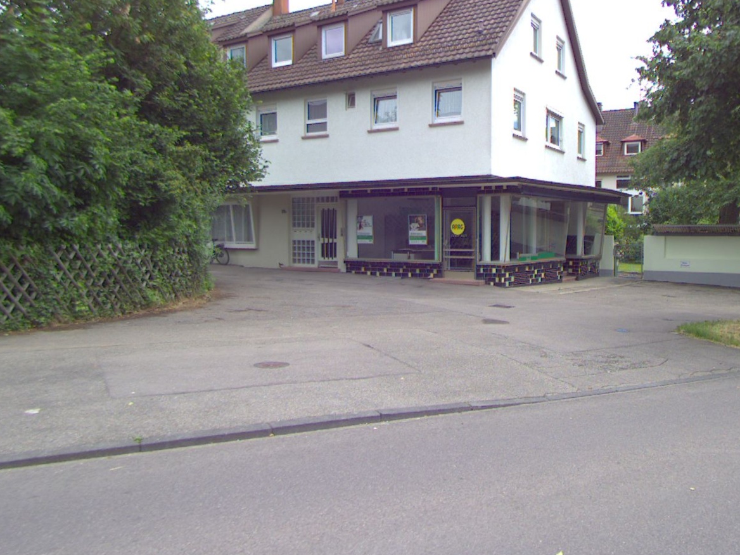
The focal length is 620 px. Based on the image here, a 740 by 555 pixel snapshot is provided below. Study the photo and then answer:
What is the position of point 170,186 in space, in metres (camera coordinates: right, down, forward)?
(-3.55, -1.56, 11.26)

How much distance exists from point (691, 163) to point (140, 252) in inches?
398

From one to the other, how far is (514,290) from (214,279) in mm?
7807

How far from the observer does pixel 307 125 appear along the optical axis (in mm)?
21394

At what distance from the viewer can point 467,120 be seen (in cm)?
1762

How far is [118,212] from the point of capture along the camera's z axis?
1124 centimetres

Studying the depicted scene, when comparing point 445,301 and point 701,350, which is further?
point 445,301

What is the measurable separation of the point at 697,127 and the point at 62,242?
10872 mm

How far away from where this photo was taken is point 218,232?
24.3 metres

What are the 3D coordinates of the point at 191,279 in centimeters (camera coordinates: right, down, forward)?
(-372, 2, 1323)

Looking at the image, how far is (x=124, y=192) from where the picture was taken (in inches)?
446

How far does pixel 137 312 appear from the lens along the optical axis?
10.5 meters

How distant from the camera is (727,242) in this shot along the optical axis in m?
21.3

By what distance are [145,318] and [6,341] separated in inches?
90.6

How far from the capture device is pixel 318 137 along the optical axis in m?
20.7

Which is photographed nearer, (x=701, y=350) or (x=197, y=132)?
(x=701, y=350)

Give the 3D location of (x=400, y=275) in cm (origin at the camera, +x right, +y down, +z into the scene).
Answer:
(93, -7, 1846)

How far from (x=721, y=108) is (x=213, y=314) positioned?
401 inches

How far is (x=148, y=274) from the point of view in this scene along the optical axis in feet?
37.7

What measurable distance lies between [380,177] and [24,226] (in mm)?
10485

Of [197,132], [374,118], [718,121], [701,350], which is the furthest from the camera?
[374,118]

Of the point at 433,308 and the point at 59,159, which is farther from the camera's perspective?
the point at 433,308

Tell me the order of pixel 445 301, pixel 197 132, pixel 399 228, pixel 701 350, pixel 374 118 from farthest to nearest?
pixel 399 228 → pixel 374 118 → pixel 197 132 → pixel 445 301 → pixel 701 350
